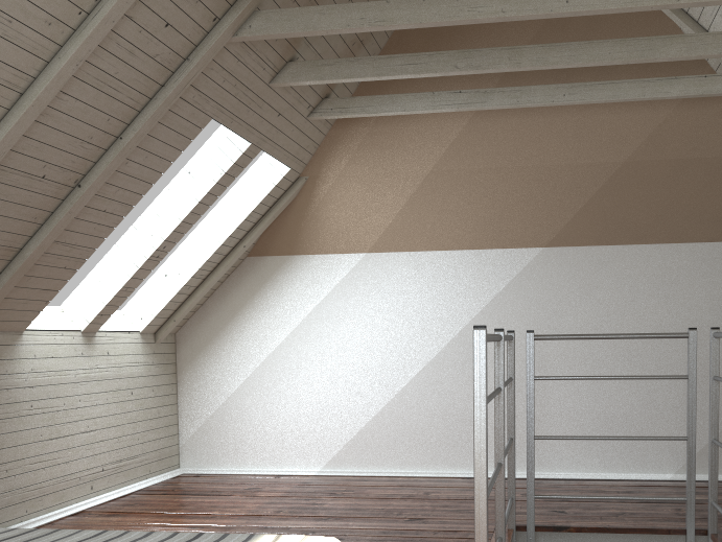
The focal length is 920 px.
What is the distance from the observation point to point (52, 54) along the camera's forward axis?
283 cm

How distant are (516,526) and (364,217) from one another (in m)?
2.12

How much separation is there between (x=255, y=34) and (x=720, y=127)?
2472mm

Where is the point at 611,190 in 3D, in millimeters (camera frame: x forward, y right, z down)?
(4913, 1321, -418)

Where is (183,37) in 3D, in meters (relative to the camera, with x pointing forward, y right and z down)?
(3.29, -0.60, -0.78)

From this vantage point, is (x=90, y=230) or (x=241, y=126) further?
(x=241, y=126)

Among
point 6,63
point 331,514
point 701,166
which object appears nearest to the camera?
point 6,63

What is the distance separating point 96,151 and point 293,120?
132cm

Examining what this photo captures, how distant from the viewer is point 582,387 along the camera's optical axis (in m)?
5.06

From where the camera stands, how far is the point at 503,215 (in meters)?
5.10

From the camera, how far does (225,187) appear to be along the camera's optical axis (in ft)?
14.8

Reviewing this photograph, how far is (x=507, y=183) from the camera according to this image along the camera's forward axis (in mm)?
4993

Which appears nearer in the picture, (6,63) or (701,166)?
(6,63)

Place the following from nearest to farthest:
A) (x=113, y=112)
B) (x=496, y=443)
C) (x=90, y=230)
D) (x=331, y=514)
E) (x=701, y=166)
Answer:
(x=496, y=443) → (x=113, y=112) → (x=90, y=230) → (x=331, y=514) → (x=701, y=166)

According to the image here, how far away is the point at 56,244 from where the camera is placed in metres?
3.68

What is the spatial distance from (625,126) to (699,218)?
0.67 meters

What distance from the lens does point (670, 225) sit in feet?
16.3

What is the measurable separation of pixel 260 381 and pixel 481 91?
2.13 metres

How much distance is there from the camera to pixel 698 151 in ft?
15.5

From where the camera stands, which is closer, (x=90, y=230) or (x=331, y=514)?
(x=90, y=230)

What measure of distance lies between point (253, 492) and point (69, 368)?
113 centimetres

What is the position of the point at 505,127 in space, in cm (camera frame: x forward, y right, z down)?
(483, 74, -72)

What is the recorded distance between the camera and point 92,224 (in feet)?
12.4
